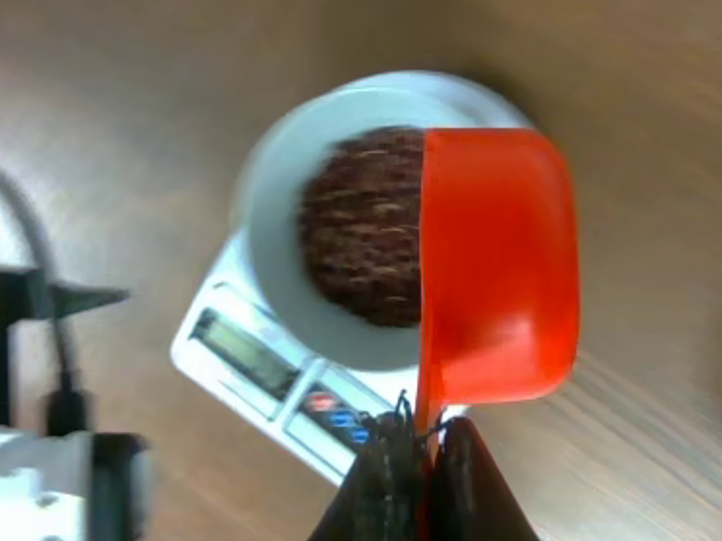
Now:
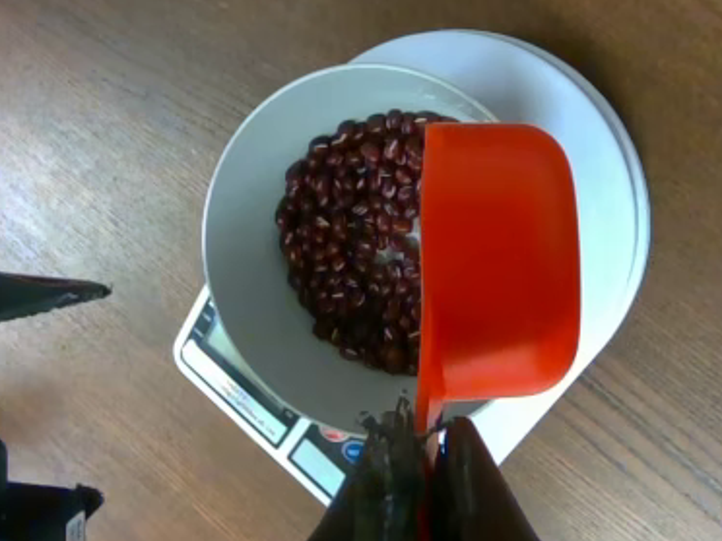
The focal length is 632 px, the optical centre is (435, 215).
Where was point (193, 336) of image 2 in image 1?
[193, 335]
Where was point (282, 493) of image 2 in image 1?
[278, 467]
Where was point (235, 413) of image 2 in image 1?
[233, 397]
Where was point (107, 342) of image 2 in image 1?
[109, 349]
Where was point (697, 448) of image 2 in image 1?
[611, 386]
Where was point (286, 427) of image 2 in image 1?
[279, 403]
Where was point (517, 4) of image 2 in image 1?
[452, 50]
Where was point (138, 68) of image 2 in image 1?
[135, 109]
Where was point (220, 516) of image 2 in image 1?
[219, 494]
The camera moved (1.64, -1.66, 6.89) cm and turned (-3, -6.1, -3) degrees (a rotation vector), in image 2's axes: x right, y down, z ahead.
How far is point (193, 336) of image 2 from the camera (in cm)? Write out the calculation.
Match in image 1: (193, 335)
Lens distortion: small
Corrected for the turn = (193, 335) rotated by (3, 6.1, 3) degrees = (264, 287)
Disparity in x = 264 - 193 = 71 px
Pixels from centre = 264 - 435 = -171 px
Depth = (focal length * move right - pixels from centre * move ahead) / disparity = (632 * 1.64 - (-171) * 6.89) / 71 = (1036.48 - (-1178.19)) / 71 = 2214.67 / 71 = 31.2 cm
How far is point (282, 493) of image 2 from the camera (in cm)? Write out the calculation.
Match in image 1: (278, 467)
Lens distortion: small
Corrected for the turn = (278, 467) rotated by (3, 6.1, 3) degrees = (339, 418)
Disparity in y = 418 - 493 = -75 px
Pixels from centre = 418 - 215 = 203 px
Depth = (focal length * move down - pixels from centre * move ahead) / disparity = (632 * (-1.66) - 203 * 6.89) / (-75) = (-1049.12 - 1398.67) / (-75) = -2447.79 / (-75) = 32.6 cm
